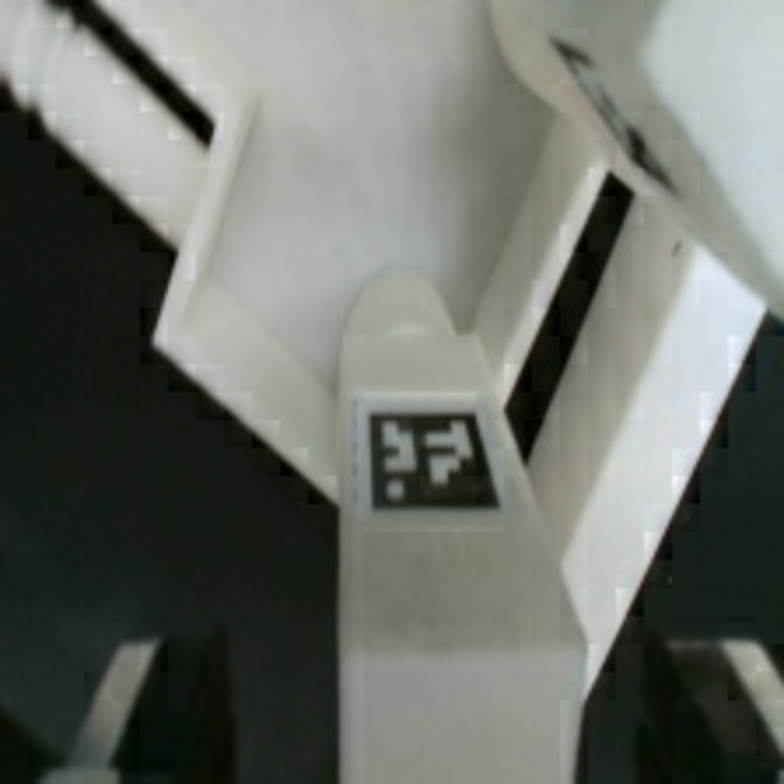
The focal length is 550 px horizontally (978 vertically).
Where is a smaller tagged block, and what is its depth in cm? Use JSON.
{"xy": [421, 460], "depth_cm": 9.1}
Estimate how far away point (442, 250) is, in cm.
14.5
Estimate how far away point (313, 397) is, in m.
0.142
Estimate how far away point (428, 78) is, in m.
0.135
